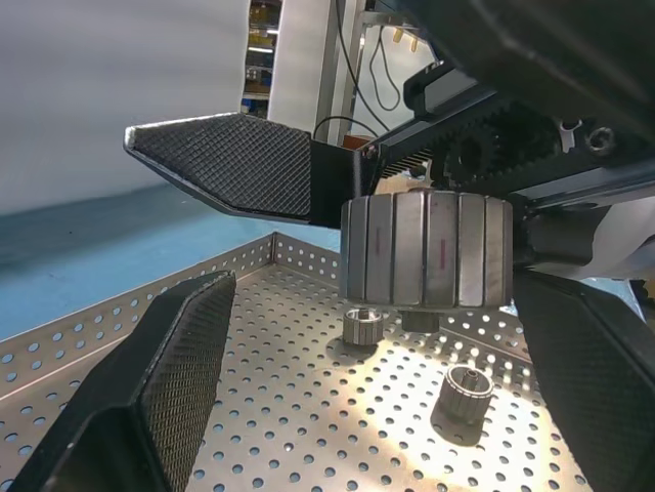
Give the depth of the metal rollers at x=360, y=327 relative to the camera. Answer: Along the camera's viewing axis, the metal rollers at x=360, y=327 are 13.0 in out.
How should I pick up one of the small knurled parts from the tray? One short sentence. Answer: Close the fingers gently around its knurled side and lift it straight up.
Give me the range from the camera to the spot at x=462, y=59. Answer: The scene depth at the spot at x=462, y=59 is 1.9 in.
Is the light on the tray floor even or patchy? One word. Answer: Patchy
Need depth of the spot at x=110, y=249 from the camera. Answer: The photo places the spot at x=110, y=249 at a depth of 17.4 in.
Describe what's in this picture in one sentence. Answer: Black textured gripper fingers and a ribbed metal cylinder are seen over a perforated metal tray holding two small knurled metal parts, with a blue surface behind.
